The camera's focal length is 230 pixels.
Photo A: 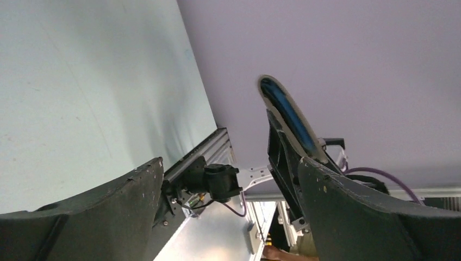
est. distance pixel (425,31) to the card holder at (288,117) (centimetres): 66.2
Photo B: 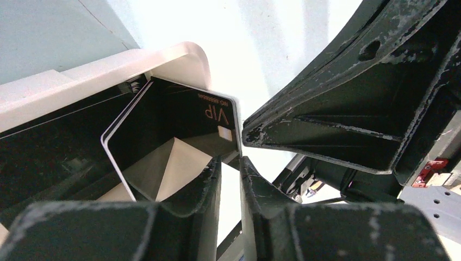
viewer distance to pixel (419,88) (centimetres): 9.3
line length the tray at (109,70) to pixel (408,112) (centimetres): 13.1
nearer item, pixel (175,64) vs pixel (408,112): pixel (408,112)
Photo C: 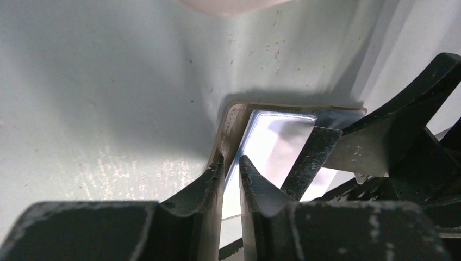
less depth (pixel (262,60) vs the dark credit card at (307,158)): pixel (262,60)
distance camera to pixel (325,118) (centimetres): 18.1
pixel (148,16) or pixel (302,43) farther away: pixel (302,43)
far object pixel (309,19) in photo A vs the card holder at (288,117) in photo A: pixel (309,19) in photo A
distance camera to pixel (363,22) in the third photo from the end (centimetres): 63.1
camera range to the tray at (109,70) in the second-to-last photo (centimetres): 10.1
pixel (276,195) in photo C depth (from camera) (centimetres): 8.4
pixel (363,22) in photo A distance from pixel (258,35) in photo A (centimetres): 29.3
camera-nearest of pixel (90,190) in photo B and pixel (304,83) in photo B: pixel (304,83) in photo B
